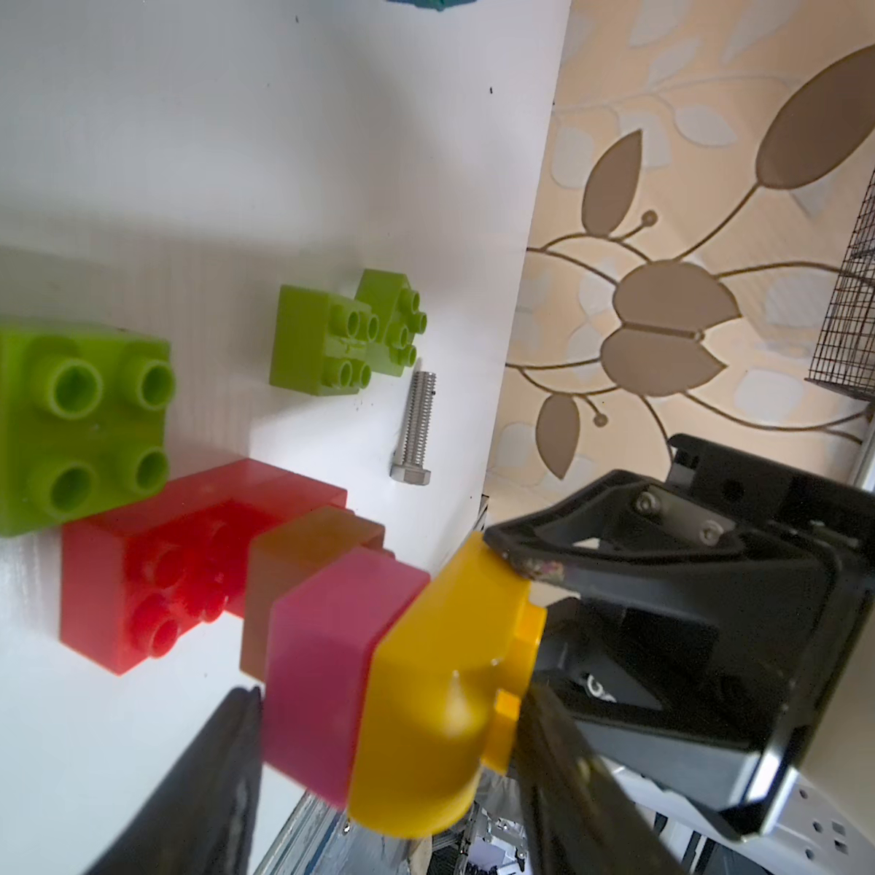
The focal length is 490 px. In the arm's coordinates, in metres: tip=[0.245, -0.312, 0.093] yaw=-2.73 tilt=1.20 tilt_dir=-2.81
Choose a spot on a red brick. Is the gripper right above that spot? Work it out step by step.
Red brick: pixel (139, 583)
Going straight down, the gripper lands at: (177, 627)
Offset right in the picture: about -0.003 m
Offset up in the picture: about 0.016 m
Picture right, in the arm's axes = (cos(yaw), sin(yaw)) = (cos(-2.73), sin(-2.73)) = (-0.916, -0.400)
Picture up, in the arm's axes = (-sin(yaw), cos(yaw)) = (0.400, -0.916)
Move = offset right * picture right + offset up * picture up = -0.003 * (-0.916, -0.400) + 0.016 * (0.400, -0.916) = (0.009, -0.013) m
Goal = tip + move = (0.245, -0.312) + (0.009, -0.013) = (0.254, -0.325) m
Length of the move = sqrt(0.009^2 + (-0.013)^2) = 0.016 m
Lined up (within 0.02 m)? 0.016 < 0.02, so yes
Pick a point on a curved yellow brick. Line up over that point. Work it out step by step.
Curved yellow brick: pixel (442, 681)
Going straight down, the gripper lands at: (177, 627)
Offset right in the picture: about -0.003 m
Offset up in the picture: about 0.020 m, ignoring height (the point only appears below the landing spot because of the viewpoint)
Picture right, in the arm's axes = (cos(yaw), sin(yaw)) = (cos(-2.73), sin(-2.73)) = (-0.916, -0.400)
Picture up, in the arm's axes = (-sin(yaw), cos(yaw)) = (0.400, -0.916)
Move = offset right * picture right + offset up * picture up = -0.003 * (-0.916, -0.400) + 0.020 * (0.400, -0.916) = (0.011, -0.017) m
Goal = tip + move = (0.245, -0.312) + (0.011, -0.017) = (0.256, -0.329) m
Length of the move = sqrt(0.011^2 + (-0.017)^2) = 0.02025 m
Already lined up (within 0.02 m)? 0.02025 >= 0.02, so no
